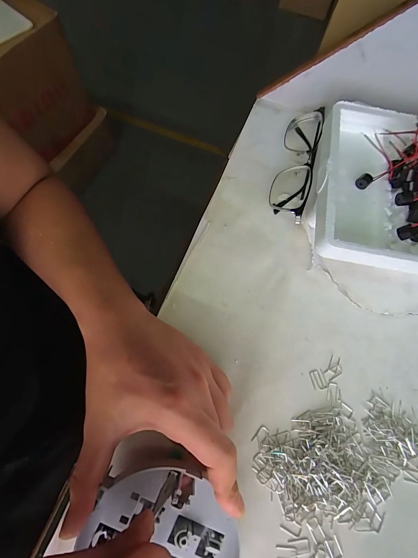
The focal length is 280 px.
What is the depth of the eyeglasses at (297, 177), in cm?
30.9
